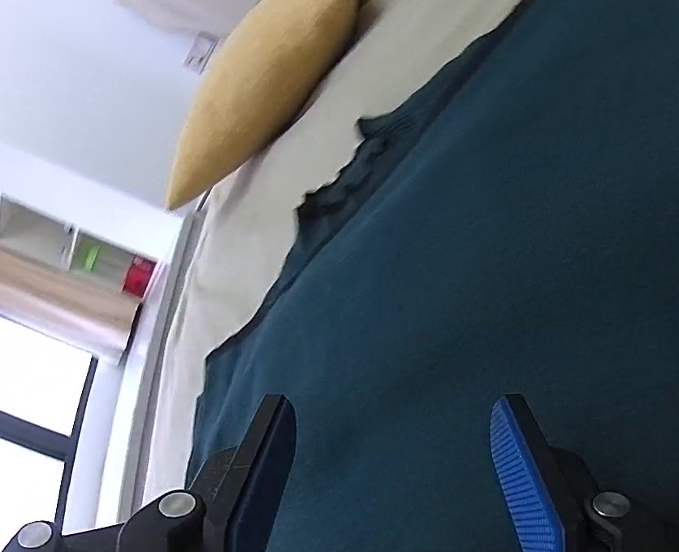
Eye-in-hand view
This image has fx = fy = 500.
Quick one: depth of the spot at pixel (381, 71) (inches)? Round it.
The depth is 15 in.
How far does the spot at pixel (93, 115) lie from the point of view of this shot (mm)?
The camera is 2008 mm from the spot at pixel (93, 115).
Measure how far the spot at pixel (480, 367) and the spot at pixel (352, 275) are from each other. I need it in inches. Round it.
Roughly 4 in.
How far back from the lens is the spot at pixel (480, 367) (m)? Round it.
Roughly 0.16 m from the viewpoint.
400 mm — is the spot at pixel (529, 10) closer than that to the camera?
Yes.
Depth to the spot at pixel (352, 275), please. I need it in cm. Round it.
Somewhere near 25 cm.
